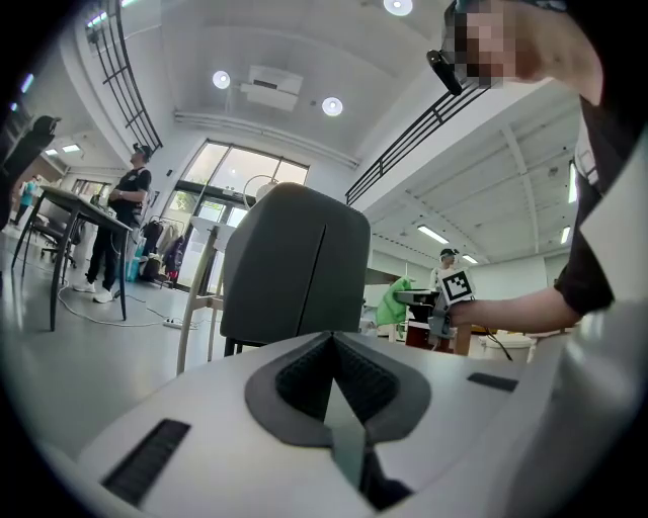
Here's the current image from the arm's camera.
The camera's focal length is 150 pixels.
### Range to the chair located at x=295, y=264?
0.37 metres

